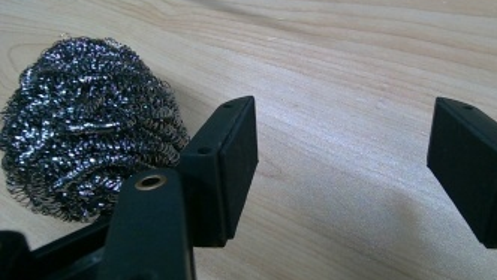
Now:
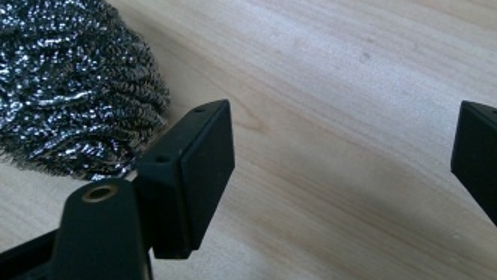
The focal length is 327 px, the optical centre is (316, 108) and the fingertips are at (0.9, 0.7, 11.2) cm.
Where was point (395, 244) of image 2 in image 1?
out of view
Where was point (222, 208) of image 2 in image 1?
[238, 263]
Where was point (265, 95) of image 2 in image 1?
[282, 142]
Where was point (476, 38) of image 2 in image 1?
[486, 80]
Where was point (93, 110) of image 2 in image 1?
[118, 142]
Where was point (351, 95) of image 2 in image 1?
[365, 137]
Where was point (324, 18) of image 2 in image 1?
[337, 73]
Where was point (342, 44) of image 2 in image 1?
[355, 93]
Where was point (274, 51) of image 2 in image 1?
[291, 103]
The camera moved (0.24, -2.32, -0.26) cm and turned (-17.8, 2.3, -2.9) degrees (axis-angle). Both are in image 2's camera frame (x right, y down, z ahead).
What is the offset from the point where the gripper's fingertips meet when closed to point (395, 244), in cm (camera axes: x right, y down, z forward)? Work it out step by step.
Same point in image 1: out of view, so can't triangulate
Depth by eye ≈ 12.2 cm
Right of the camera = (x − centre x) × depth / focal length = (395 − 316) × 12.2 / 327 = 2.9 cm
Down from the camera = (y − centre y) × depth / focal length = (244 − 108) × 12.2 / 327 = 5.1 cm
From the fingertips = (right, down, depth) − fingertips = (2.9, 5.1, 12.2) − (0.9, 0.7, 11.2) = (2.0, 4.4, 1.0) cm
Between the fingers? no
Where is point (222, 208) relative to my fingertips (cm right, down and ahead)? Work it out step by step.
Same point in image 1: (238, 263)
Lens distortion: small
Without the rotation = (238, 263) rotated by (17.8, -2.3, 2.9) degrees = (227, 148)
Parallax in y = 148 − 208 = -60 px
Pixels from centre = 148 − 108 = 40 px
Depth = (focal length × move down − pixels from centre × move ahead) / parallax = (327 × (-2.32) − 40 × (-0.26)) / (-60) = (-758.64 − (-10.4)) / (-60) = -748.24 / (-60) = 12.5 cm
Right of the camera = (x − centre x) × depth / focal length = (222 − 316) × 12.5 / 327 = -3.6 cm
Down from the camera = (y − centre y) × depth / focal length = (208 − 108) × 12.5 / 327 = 3.8 cm
From the fingertips = (right, down, depth) − fingertips = (-3.6, 3.8, 12.5) − (0.9, 0.7, 11.2) = (-4.5, 3.1, 1.3) cm
Between the fingers? no
